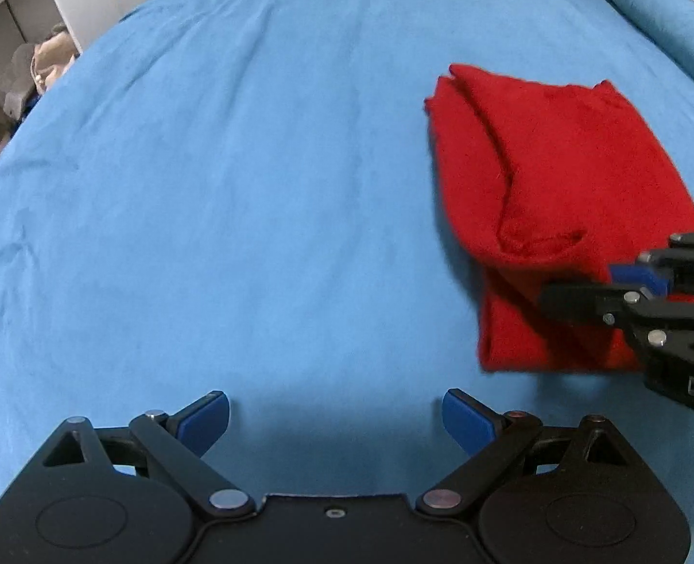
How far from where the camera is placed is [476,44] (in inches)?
13.63

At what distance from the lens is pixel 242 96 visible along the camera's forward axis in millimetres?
287

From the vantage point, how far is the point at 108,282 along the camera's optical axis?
20.4 cm

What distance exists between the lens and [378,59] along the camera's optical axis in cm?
31.5

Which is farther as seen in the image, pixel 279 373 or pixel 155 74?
pixel 155 74

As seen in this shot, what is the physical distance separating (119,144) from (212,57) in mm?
149

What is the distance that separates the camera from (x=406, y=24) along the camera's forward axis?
1.203 ft

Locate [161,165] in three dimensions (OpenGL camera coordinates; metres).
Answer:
(-0.145, 0.095, -0.249)

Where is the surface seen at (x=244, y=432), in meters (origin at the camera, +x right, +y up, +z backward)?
(-0.051, -0.075, -0.165)

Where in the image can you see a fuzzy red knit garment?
(553, 181)

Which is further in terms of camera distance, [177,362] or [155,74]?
[155,74]

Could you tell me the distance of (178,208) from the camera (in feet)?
0.748

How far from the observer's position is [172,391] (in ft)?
0.570

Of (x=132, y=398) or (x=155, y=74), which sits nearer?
(x=132, y=398)

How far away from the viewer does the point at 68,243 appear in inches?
8.65

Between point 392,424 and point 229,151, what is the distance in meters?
0.219

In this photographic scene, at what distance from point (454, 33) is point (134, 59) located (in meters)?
0.406

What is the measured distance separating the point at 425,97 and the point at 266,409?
27.5 centimetres
